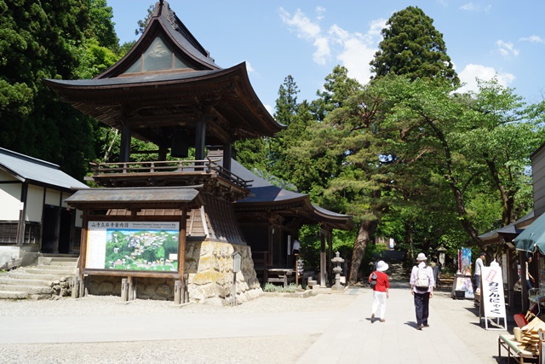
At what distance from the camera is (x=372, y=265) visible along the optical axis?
109 feet

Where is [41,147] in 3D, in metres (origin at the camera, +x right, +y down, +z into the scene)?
(-12.88, -1.94, 25.44)

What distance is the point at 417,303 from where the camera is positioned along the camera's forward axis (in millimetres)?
10602

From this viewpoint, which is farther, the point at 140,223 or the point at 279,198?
the point at 279,198

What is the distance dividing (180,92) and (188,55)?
1.73m

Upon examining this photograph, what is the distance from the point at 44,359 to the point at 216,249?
8.44 m

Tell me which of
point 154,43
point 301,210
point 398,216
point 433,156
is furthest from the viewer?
point 398,216

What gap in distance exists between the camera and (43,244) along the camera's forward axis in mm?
19469

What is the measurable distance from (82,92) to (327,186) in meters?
20.1

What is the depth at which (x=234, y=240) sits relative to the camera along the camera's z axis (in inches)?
696

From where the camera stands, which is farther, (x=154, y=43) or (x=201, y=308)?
(x=154, y=43)

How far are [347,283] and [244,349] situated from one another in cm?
1989

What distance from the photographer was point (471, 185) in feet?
81.7

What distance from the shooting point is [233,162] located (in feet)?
80.0

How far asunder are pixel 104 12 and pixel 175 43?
28904mm

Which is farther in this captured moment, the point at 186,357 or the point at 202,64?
the point at 202,64

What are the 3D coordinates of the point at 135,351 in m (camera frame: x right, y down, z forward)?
(-2.30, 2.85, 7.68)

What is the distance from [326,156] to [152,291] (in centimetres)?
2101

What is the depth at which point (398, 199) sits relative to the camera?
24266 millimetres

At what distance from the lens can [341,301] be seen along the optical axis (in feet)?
57.1

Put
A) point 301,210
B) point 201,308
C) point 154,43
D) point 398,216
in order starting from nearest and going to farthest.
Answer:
point 201,308
point 154,43
point 301,210
point 398,216

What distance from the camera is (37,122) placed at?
994 inches

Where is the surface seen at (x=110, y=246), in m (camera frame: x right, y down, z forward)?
(-5.28, 2.11, 14.87)
